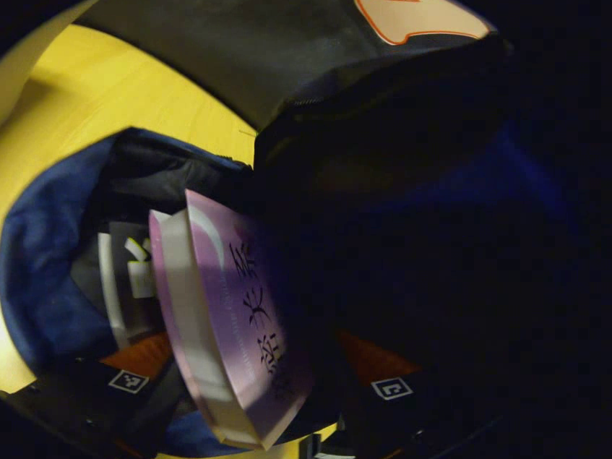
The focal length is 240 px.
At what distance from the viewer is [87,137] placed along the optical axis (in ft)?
0.405

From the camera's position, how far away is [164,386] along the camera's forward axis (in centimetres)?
5.9

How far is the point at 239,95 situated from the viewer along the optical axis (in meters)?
0.356

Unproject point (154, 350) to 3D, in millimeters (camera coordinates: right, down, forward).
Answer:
(-73, 70, 82)

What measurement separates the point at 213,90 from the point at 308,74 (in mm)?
174

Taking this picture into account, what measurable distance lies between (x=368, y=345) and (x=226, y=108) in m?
0.450

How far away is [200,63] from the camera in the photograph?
26.5 centimetres

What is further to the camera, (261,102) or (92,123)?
(261,102)

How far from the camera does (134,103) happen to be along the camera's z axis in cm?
17.7

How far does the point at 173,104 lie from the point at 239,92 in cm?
15.5

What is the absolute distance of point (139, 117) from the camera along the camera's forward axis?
185 millimetres

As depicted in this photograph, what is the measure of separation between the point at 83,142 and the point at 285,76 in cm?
34.0

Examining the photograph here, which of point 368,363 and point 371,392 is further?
point 368,363

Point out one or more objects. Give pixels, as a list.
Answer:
- purple softcover book (230, 317)
- smooth yellow worktop (92, 84)
- blue schoolbag (41, 288)

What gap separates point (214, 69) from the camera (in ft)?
0.932

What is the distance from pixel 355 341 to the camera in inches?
4.68

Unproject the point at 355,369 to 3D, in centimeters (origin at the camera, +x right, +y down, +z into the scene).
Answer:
(2.7, 7.4, 9.1)
